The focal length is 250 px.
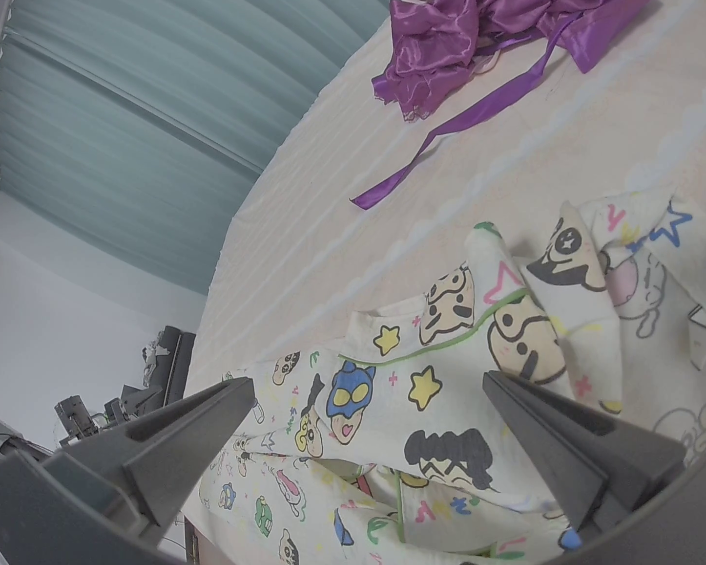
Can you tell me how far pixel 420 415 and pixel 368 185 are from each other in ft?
0.836

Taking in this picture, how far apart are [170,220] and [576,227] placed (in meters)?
2.303

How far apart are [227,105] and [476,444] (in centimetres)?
171.5

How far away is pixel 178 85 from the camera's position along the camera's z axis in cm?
100.5

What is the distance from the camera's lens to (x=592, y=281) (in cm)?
7.4

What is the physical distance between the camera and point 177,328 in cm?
215.5

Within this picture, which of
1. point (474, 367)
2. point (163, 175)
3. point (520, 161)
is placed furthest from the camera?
point (163, 175)

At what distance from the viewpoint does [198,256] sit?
6.778 ft

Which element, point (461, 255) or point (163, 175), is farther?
point (163, 175)

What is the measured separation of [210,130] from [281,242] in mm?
1364

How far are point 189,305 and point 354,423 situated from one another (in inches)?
107.23

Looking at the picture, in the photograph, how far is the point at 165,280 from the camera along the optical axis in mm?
2223

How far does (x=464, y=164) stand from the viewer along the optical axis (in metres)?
0.183

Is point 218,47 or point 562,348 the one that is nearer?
point 562,348

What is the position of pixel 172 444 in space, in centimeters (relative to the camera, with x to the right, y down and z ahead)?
(-4.6, 4.2, 5.1)

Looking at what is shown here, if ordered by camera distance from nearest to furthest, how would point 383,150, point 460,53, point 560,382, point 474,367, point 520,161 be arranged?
point 560,382, point 474,367, point 520,161, point 460,53, point 383,150

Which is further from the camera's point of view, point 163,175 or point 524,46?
point 163,175

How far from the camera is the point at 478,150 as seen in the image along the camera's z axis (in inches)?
6.90

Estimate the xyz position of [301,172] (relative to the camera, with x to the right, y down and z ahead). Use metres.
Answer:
(-0.126, -0.264, 0.574)

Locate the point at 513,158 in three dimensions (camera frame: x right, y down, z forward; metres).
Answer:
(0.115, -0.086, 0.147)

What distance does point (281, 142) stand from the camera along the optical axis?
1401 mm

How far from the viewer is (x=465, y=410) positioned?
0.103 meters

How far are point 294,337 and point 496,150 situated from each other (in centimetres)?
28.6
